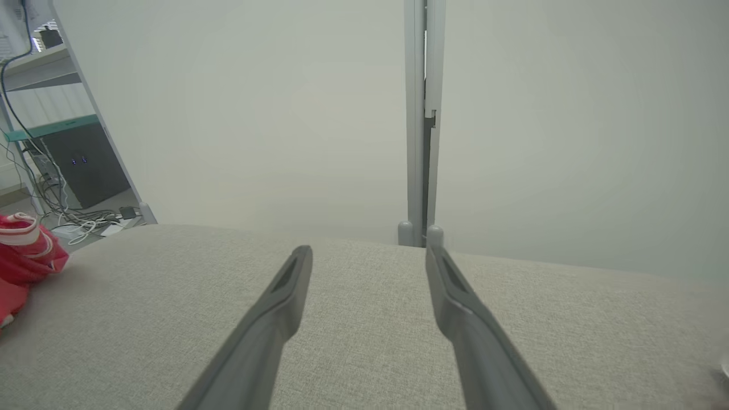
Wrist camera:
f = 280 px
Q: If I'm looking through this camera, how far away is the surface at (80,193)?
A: The depth is 1.676 metres.
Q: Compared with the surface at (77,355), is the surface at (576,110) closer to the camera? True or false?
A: False
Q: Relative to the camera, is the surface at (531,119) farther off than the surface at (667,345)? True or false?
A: True
